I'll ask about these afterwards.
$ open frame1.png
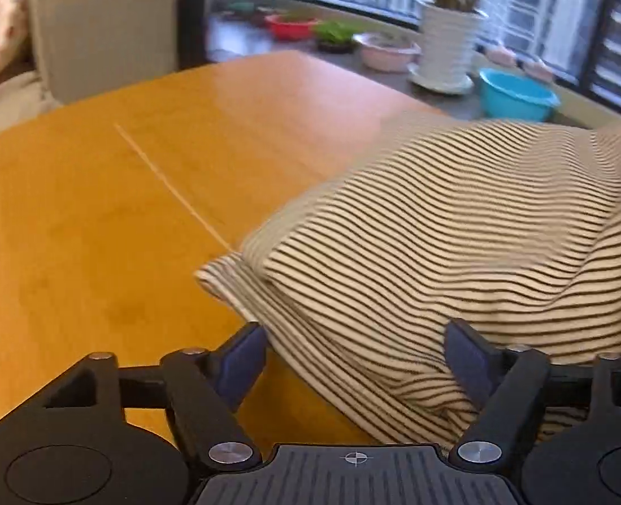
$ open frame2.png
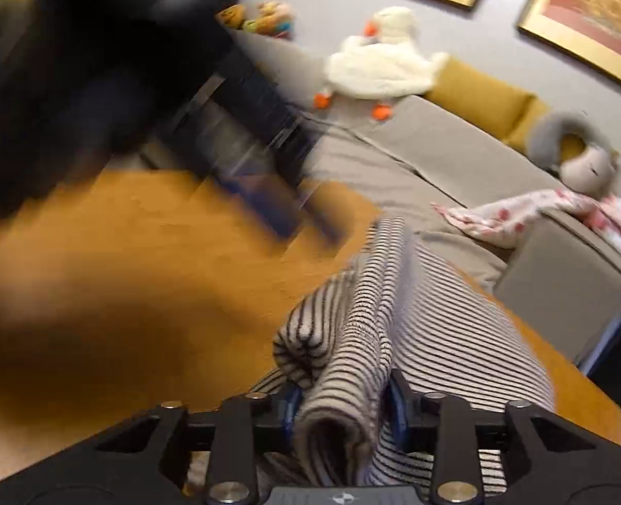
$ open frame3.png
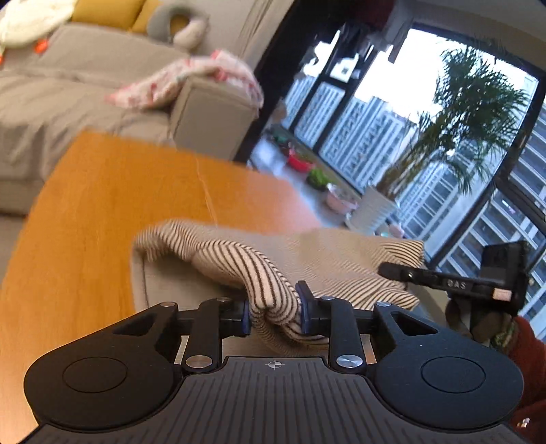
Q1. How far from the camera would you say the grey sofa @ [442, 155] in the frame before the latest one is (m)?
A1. The camera's distance to the grey sofa @ [442, 155] in the frame before the latest one comes out to 1.314 m.

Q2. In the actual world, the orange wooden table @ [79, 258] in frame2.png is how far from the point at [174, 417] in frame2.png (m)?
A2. The straight-line distance between the orange wooden table @ [79, 258] in frame2.png and the point at [174, 417] in frame2.png is 0.191 m.

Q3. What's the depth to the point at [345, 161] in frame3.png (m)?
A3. Along the camera's viewing axis, the point at [345, 161] in frame3.png is 2.856 m out.

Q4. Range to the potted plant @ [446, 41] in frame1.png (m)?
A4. The depth of the potted plant @ [446, 41] in frame1.png is 1.617 m.

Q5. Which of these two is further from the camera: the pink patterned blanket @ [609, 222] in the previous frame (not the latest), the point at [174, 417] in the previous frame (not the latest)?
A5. In terms of distance to the camera, between the pink patterned blanket @ [609, 222] in the previous frame (not the latest) and the point at [174, 417] in the previous frame (not the latest) the larger belongs to the pink patterned blanket @ [609, 222] in the previous frame (not the latest).

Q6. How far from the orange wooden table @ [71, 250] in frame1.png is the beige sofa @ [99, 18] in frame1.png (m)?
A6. distance from the beige sofa @ [99, 18] in frame1.png to the orange wooden table @ [71, 250] in frame1.png is roughly 0.516 m

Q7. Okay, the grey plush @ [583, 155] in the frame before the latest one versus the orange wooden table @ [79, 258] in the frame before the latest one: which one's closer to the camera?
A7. Between the orange wooden table @ [79, 258] in the frame before the latest one and the grey plush @ [583, 155] in the frame before the latest one, the nearer to the camera turns out to be the orange wooden table.

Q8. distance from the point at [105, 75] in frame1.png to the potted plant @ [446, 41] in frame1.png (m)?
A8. The point at [105, 75] in frame1.png and the potted plant @ [446, 41] in frame1.png sit about 1.521 m from each other.

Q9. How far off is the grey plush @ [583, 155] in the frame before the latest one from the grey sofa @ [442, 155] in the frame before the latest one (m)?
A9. The direct distance between the grey sofa @ [442, 155] in the frame before the latest one and the grey plush @ [583, 155] in the frame before the latest one works out to 0.516 m.

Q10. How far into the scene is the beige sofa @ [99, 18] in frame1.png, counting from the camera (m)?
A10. From the lens, the beige sofa @ [99, 18] in frame1.png is about 0.530 m away.

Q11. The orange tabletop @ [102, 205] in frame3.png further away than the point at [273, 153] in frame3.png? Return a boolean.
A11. false

